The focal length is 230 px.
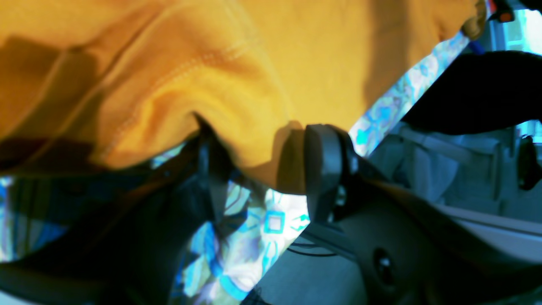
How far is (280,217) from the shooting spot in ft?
0.423

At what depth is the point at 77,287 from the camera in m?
0.039

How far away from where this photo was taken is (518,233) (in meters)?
0.171

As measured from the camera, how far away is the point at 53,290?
38mm

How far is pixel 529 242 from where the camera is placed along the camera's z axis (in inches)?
6.46

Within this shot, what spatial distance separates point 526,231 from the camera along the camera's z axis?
170 millimetres
